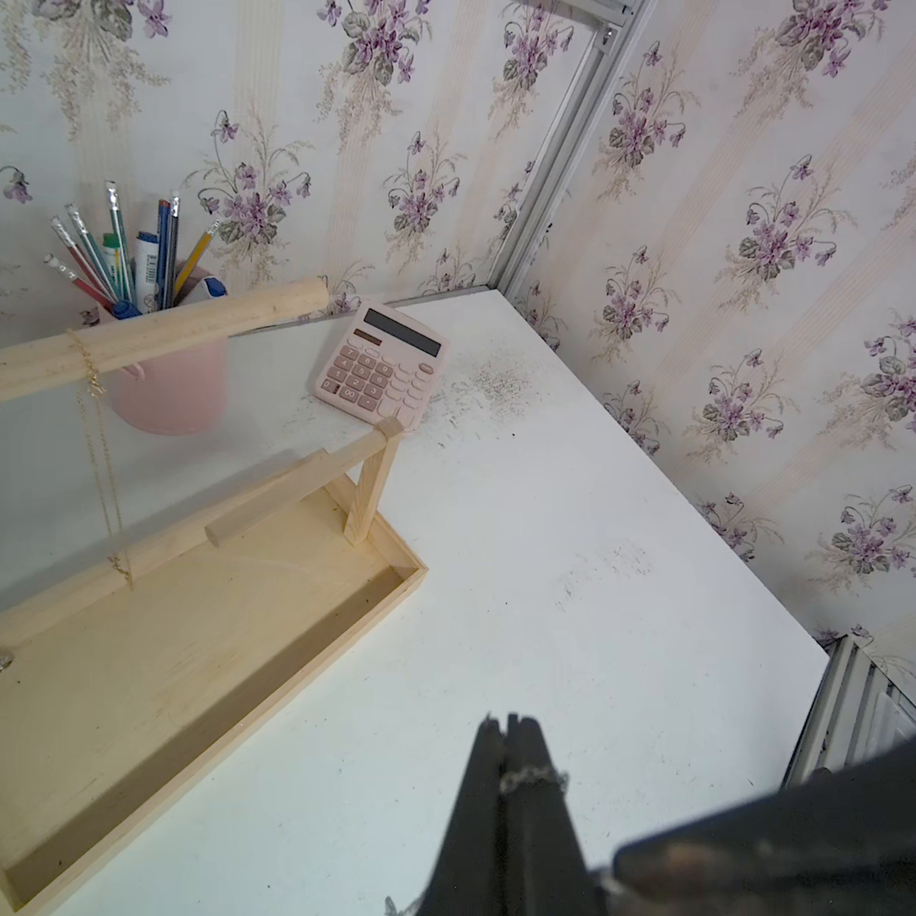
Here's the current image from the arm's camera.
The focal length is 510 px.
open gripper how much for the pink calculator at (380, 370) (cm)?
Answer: Approximately 11.9 cm.
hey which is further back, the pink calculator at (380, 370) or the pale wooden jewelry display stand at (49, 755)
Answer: The pink calculator.
